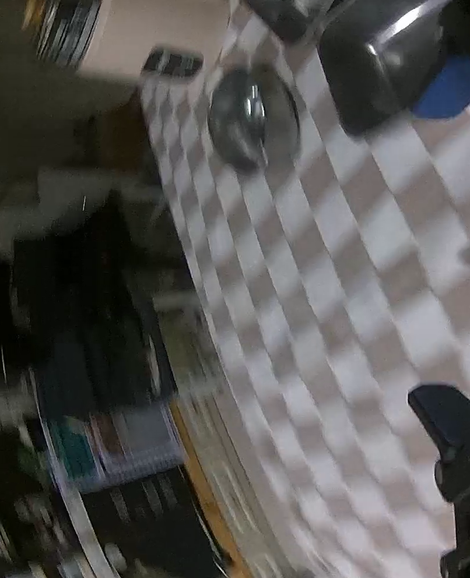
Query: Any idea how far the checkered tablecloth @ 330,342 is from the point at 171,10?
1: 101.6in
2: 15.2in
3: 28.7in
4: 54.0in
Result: 2: 15.2in
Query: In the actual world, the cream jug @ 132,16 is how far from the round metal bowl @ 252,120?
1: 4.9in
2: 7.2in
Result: 2: 7.2in
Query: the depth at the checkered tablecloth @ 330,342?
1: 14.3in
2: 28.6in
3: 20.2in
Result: 1: 14.3in
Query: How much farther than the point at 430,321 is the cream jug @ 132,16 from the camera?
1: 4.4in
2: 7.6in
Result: 1: 4.4in
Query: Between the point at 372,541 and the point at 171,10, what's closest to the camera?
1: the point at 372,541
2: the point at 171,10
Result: 1: the point at 372,541
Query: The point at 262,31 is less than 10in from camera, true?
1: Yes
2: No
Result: 2: No
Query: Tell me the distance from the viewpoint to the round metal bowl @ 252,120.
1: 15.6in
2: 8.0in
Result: 1: 15.6in
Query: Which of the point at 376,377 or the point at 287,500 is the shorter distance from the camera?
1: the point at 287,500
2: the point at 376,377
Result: 2: the point at 376,377
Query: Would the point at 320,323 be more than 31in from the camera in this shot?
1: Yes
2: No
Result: 2: No
